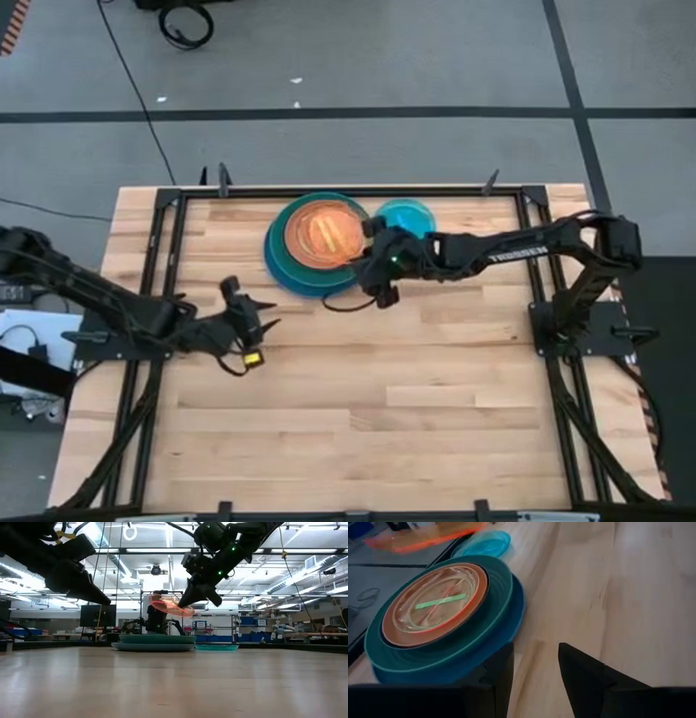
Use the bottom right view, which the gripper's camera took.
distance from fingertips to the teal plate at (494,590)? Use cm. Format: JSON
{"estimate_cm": 20.0}
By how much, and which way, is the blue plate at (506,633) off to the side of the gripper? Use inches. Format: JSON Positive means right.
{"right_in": -1.4}
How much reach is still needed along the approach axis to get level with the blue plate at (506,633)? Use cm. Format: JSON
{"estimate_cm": 12.5}
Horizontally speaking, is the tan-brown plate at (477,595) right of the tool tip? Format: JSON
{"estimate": false}
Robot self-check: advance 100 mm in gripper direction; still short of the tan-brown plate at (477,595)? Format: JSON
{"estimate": true}
